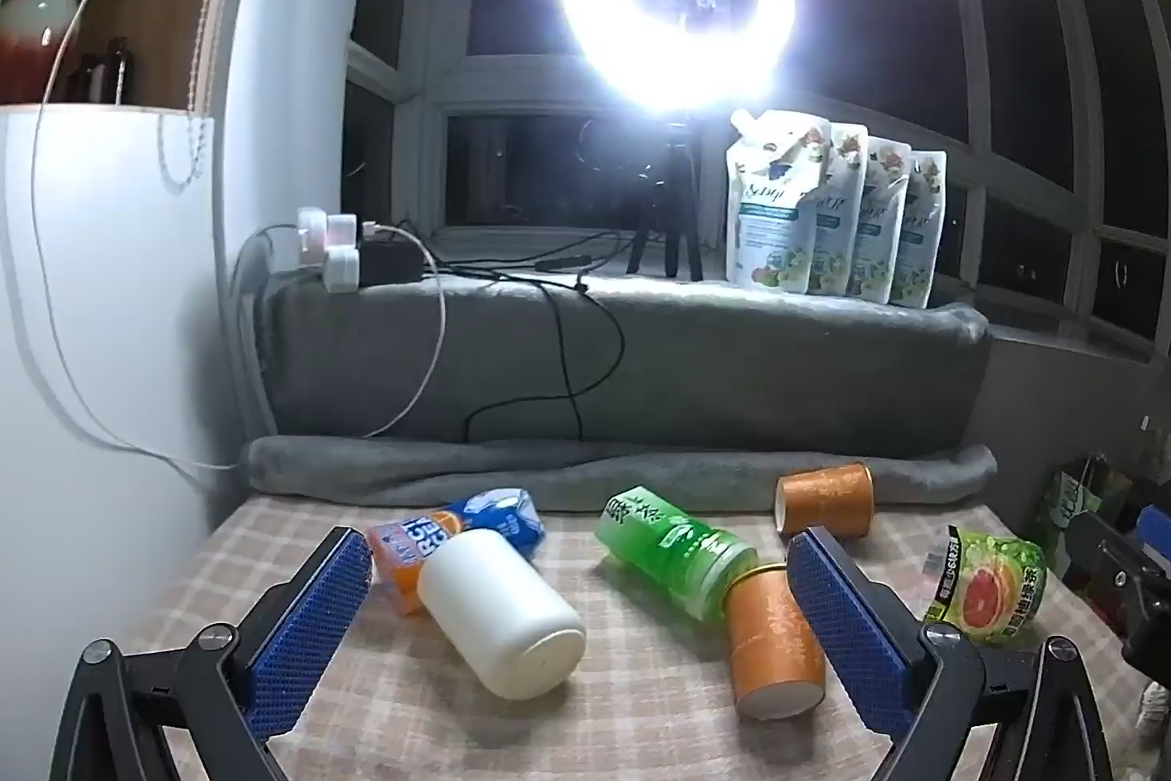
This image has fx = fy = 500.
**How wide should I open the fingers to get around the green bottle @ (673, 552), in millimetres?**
55 mm

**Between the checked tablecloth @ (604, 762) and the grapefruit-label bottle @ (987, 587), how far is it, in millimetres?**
Roughly 281 mm in a straight line.

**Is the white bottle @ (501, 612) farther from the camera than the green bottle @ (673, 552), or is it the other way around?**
It would be the green bottle.

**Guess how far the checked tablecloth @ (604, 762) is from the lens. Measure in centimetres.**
I'd say 21 cm.

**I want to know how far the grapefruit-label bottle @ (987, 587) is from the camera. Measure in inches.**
It's roughly 9 in from the lens.

